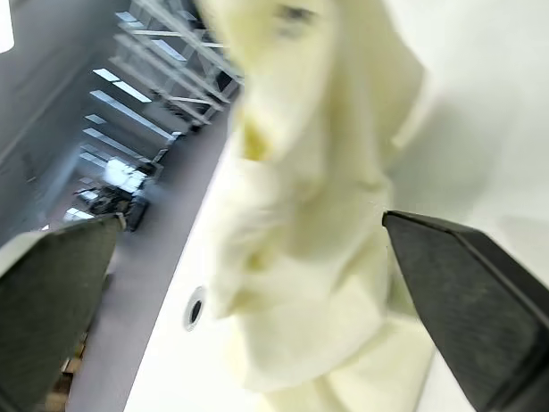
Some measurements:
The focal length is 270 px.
nearer item, point (9, 267) vs point (547, 207) - Point (9, 267).
distance camera to point (87, 291) - 76 mm.
point (244, 314) camera depth - 147 mm.
Euclidean distance point (547, 207) to point (9, 267) - 195 mm.
point (489, 272) depth estimate - 53 mm.
